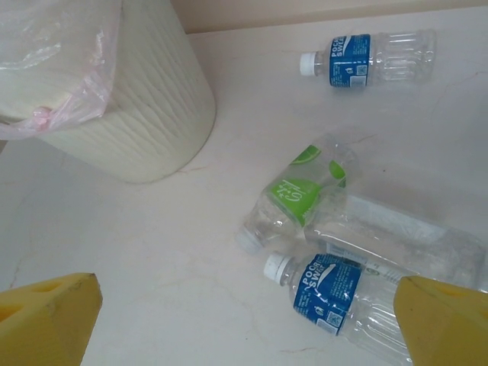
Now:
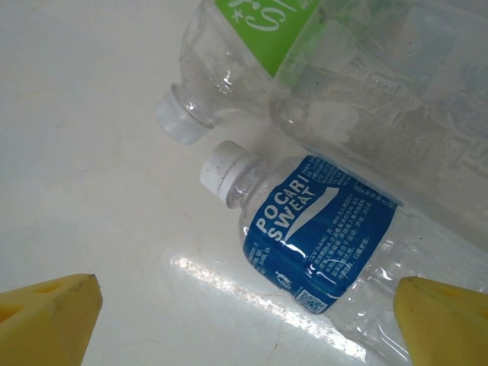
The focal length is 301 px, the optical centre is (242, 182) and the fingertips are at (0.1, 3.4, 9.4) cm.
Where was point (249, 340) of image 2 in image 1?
out of view
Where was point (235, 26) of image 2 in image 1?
[280, 199]
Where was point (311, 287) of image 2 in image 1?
[333, 308]
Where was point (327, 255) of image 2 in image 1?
[337, 290]
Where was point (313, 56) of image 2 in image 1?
[319, 208]
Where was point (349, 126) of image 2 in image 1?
[337, 230]
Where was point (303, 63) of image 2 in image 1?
[316, 210]
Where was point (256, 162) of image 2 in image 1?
[293, 259]
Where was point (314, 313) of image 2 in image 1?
[336, 327]
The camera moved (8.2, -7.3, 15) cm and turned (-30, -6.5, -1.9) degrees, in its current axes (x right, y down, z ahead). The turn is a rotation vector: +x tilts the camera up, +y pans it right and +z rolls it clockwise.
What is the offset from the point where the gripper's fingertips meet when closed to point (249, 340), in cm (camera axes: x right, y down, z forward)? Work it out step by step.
In image 1: out of view, so can't triangulate
Depth by eye: about 20.3 cm
Right of the camera = (x - centre x) * depth / focal length = (249 - 242) * 20.3 / 301 = 0.5 cm
Down from the camera = (y - centre y) * depth / focal length = (340 - 182) * 20.3 / 301 = 10.7 cm
From the fingertips = (right, down, depth) - fingertips = (0.5, 10.7, 20.3) - (0.1, 3.4, 9.4) = (0.4, 7.3, 10.9) cm
If I closed now, would that point be between the fingertips? no
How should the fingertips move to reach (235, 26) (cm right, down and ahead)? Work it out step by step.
In image 1: (280, 199)
Lens distortion: small
Without the rotation = (280, 199) rotated by (30, 6.5, 1.9) degrees = (325, 31)
Disparity in x = 325 - 235 = 90 px
Pixels from centre = 325 - 242 = 83 px
Depth = (focal length * move right - pixels from centre * move ahead) / disparity = (301 * 8.2 - 83 * 15) / 90 = (2468.2 - 1245) / 90 = 1223.2 / 90 = 13.6 cm
Right of the camera = (x - centre x) * depth / focal length = (235 - 242) * 13.6 / 301 = -0.3 cm
Down from the camera = (y - centre y) * depth / focal length = (26 - 182) * 13.6 / 301 = -7.0 cm
From the fingertips = (right, down, depth) - fingertips = (-0.3, -7.0, 13.6) - (0.1, 3.4, 9.4) = (-0.4, -10.4, 4.2) cm
If I closed now, would that point be between the fingertips? no
